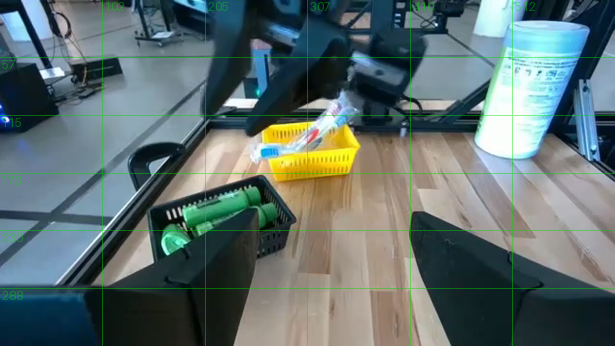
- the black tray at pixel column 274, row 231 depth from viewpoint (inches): 14.1
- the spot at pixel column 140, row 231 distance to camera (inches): 16.9
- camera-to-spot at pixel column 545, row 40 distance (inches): 17.8
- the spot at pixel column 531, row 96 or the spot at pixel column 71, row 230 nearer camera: spot at pixel column 531, row 96
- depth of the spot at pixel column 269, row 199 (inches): 16.4
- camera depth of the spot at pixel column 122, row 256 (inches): 15.4
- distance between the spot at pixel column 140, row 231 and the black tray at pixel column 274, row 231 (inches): 8.2
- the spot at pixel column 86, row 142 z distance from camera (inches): 101.3
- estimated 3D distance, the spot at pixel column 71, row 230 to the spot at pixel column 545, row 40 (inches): 83.4
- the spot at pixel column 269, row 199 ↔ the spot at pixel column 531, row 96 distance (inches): 17.6
